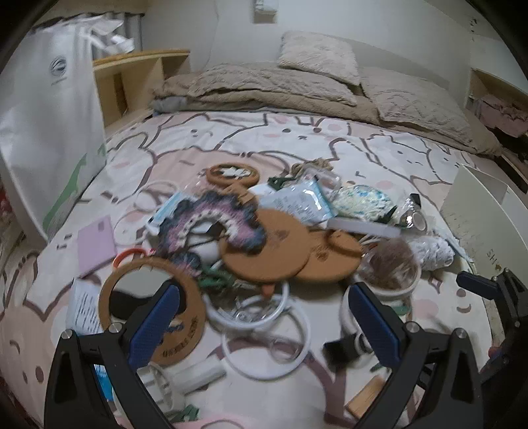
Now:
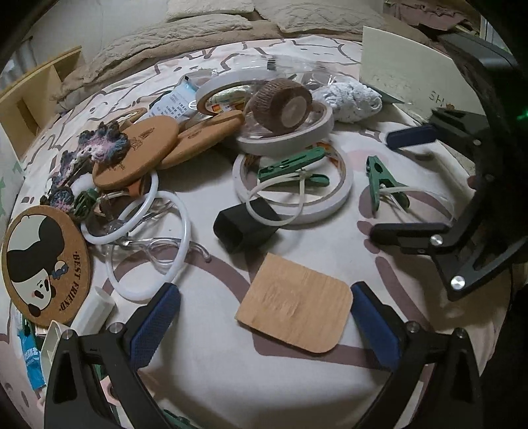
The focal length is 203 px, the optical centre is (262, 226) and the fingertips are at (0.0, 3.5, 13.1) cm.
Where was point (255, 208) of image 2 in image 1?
[357, 342]
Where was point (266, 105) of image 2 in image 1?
[385, 264]
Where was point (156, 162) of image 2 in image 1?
[291, 275]
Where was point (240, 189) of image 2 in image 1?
[347, 319]
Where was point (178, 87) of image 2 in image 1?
[306, 182]
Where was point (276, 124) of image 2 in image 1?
[384, 276]
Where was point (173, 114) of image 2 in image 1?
[300, 214]
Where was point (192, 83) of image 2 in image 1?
[321, 188]
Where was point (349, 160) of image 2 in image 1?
[415, 308]
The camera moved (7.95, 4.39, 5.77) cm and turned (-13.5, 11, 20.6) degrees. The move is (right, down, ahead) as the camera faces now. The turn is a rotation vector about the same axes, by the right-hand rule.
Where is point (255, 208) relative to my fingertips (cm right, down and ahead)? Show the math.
Same point in image 1: (357, 342)
Lens distortion: too large to triangulate
Estimated depth ≈ 11.2 cm
Right of the camera = (x - centre x) * depth / focal length = (255 - 262) * 11.2 / 203 = -0.4 cm
Down from the camera = (y - centre y) * depth / focal length = (208 - 226) * 11.2 / 203 = -1.0 cm
From the fingertips = (right, down, depth) - fingertips = (-0.4, -1.0, 11.2) - (0.0, 3.5, 13.1) = (-0.4, -4.5, -1.9) cm
If I closed now, would that point be between the fingertips? no
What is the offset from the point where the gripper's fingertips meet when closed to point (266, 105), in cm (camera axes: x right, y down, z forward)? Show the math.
Same point in image 1: (385, 264)
Lens distortion: too large to triangulate
Estimated depth ≈ 12.6 cm
Right of the camera ≈ 0.3 cm
Down from the camera ≈ -8.6 cm
From the fingertips = (right, down, depth) - fingertips = (0.3, -8.6, 12.6) - (0.0, 3.5, 13.1) = (0.3, -12.1, -0.5) cm
If I closed now, would that point be between the fingertips? no
